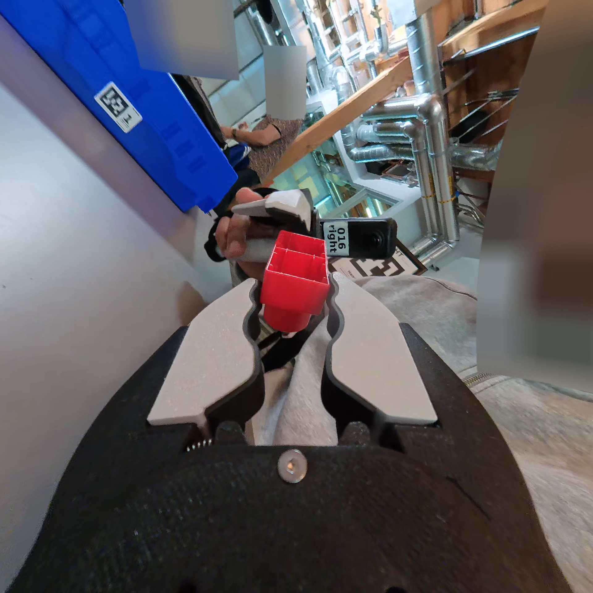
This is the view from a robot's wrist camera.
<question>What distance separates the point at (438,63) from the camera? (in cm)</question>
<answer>The point at (438,63) appears at a camera distance of 217.7 cm.</answer>
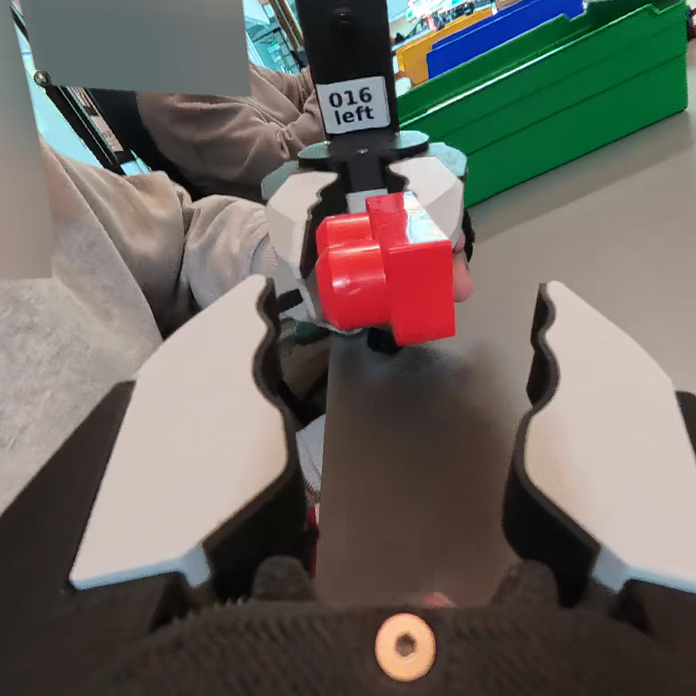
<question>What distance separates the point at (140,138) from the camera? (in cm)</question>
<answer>The point at (140,138) appears at a camera distance of 100.2 cm.</answer>
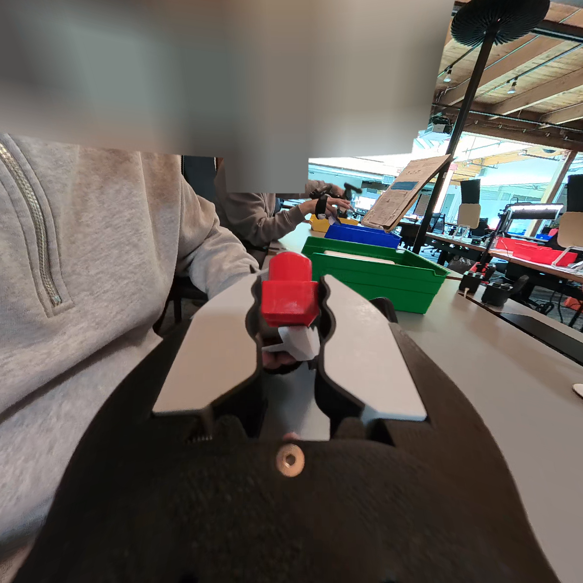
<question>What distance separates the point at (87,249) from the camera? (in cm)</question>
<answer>The point at (87,249) appears at a camera distance of 20.9 cm.</answer>
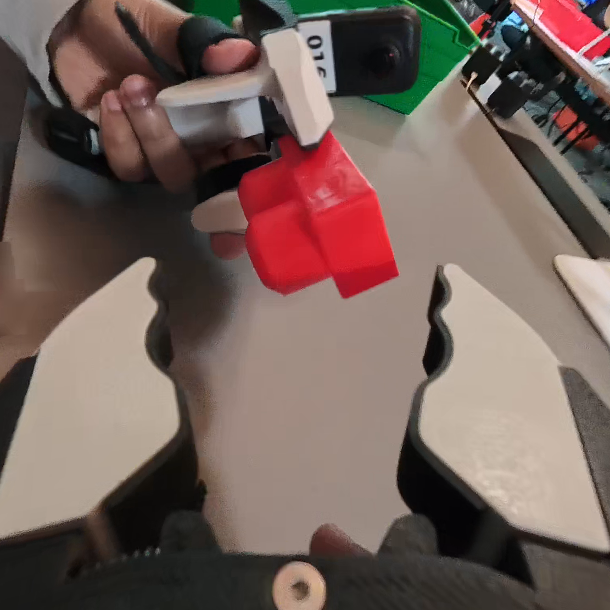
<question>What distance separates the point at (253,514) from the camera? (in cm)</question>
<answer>The point at (253,514) appears at a camera distance of 18.4 cm.</answer>
